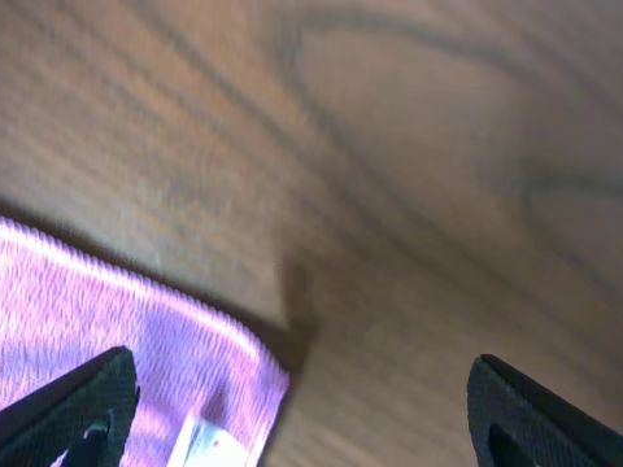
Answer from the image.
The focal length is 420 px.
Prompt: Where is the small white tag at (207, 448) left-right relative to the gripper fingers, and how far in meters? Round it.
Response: Probably 0.03 m left.

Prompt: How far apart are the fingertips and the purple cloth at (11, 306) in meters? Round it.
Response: 0.12 m.

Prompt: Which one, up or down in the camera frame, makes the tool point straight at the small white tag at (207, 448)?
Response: Head down to aim at the small white tag at (207, 448).

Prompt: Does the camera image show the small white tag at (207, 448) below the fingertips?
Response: Yes.

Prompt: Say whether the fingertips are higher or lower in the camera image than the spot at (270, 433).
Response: The fingertips are higher in the camera image.

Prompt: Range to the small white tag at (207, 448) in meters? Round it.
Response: Roughly 0.15 m.

